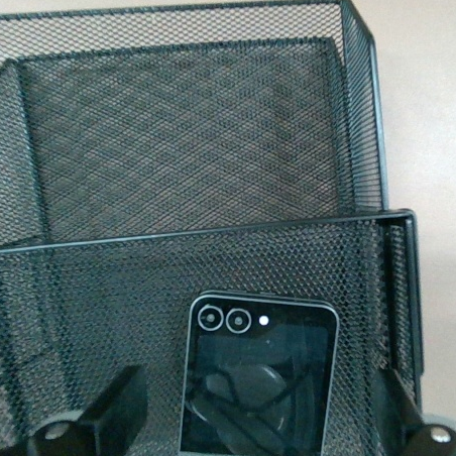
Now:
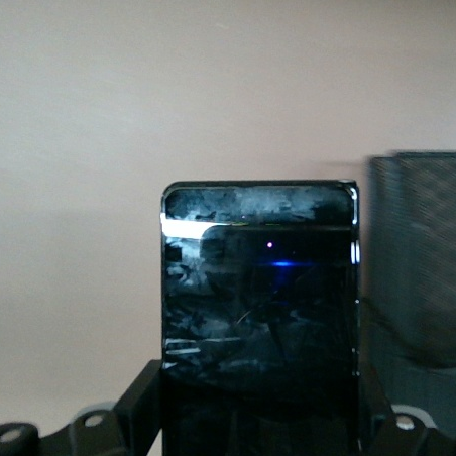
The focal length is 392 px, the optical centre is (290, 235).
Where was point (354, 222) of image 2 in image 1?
moved
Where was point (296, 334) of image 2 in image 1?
moved
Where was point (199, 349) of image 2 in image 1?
moved
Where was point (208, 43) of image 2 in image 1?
out of view
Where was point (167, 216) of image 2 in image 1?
moved
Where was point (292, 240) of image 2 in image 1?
moved
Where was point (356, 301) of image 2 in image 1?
moved
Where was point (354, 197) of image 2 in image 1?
moved
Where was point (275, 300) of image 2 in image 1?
moved
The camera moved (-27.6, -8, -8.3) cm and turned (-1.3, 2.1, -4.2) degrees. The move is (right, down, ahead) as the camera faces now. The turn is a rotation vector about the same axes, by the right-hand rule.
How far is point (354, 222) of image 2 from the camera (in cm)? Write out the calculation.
In image 1: it moved, so can't triangulate
Depth ≈ 13.4 cm
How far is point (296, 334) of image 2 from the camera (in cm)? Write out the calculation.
In image 1: it moved, so can't triangulate
Depth ≈ 13.5 cm
